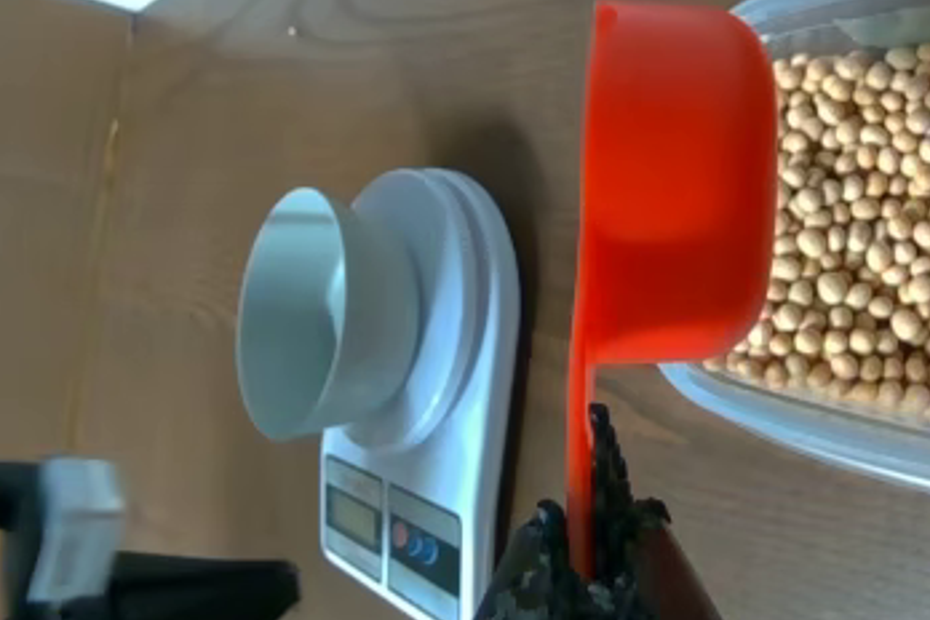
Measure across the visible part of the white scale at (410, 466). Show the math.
Physical span ≈ 21.8 cm
Opposite edges: (396, 604), (443, 171)
Span in pixels = sqrt((443 - 396)^2 + (604 - 171)^2) = 436 px
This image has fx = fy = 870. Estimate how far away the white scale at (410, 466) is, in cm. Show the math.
Distance from the camera = focal length * physical span / span in pixels = 870 * 21.8 / 436 = 43.5 cm
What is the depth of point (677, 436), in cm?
33.1
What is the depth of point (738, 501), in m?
0.306
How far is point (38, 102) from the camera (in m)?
1.008
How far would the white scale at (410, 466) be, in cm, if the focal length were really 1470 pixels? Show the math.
Distance from the camera = focal length * physical span / span in pixels = 1470 * 21.8 / 436 = 73.5 cm
